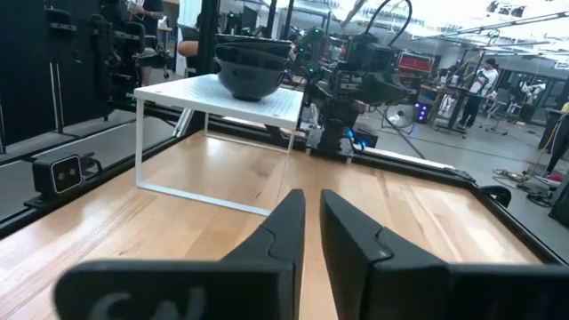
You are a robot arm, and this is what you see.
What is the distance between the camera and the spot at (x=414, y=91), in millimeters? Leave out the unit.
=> 566
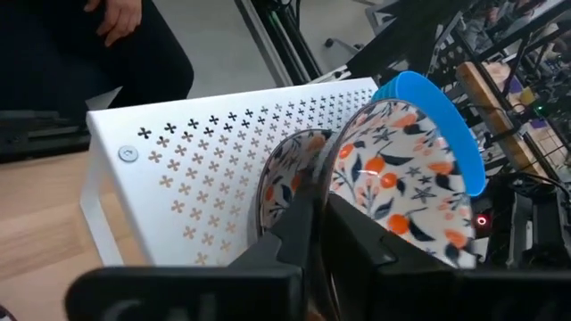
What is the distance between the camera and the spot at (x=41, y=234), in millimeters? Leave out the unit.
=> 249
